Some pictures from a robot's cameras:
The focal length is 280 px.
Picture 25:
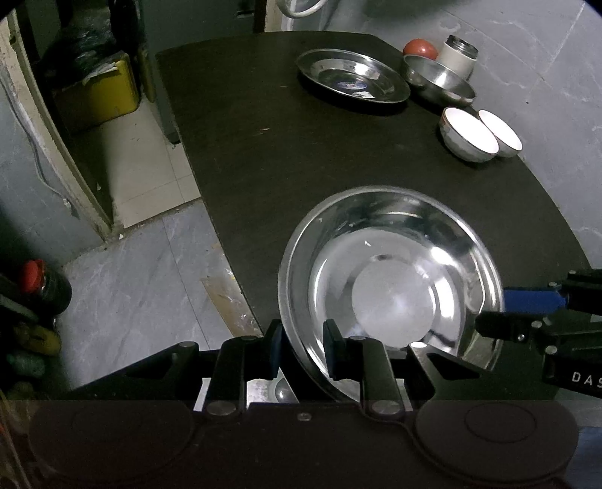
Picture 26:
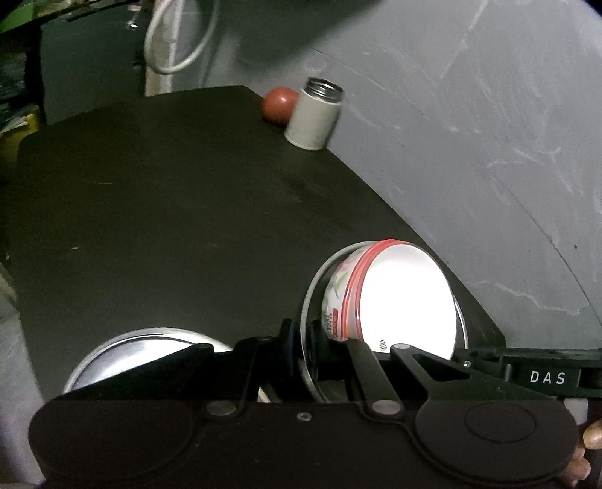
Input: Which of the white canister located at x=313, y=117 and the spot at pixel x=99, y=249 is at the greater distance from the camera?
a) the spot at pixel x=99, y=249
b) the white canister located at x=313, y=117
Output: b
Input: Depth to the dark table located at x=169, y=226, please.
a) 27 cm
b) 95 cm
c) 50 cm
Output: a
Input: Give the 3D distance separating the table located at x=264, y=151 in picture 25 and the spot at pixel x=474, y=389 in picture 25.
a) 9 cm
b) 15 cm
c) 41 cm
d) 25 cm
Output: d
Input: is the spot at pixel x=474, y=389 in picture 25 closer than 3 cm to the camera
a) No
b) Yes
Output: a
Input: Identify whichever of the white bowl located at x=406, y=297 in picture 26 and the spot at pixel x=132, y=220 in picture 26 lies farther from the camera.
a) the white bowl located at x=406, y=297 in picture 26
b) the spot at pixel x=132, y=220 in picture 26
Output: b
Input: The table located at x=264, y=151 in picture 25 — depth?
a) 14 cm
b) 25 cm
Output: b
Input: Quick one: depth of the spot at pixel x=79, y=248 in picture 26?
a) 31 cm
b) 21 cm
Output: b
